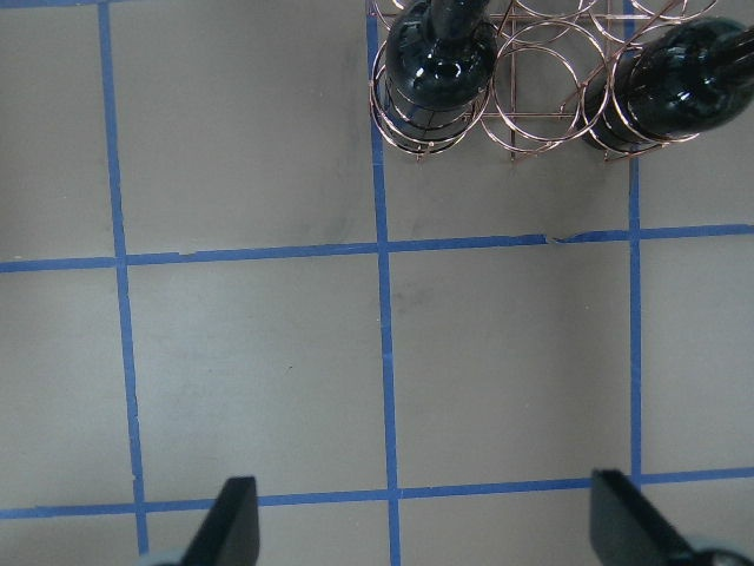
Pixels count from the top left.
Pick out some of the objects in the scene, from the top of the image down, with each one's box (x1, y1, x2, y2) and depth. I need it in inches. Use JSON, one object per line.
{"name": "dark glass wine bottle", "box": [383, 0, 497, 142], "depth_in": 12.5}
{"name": "dark glass wine bottle", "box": [584, 18, 754, 151], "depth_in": 13.0}

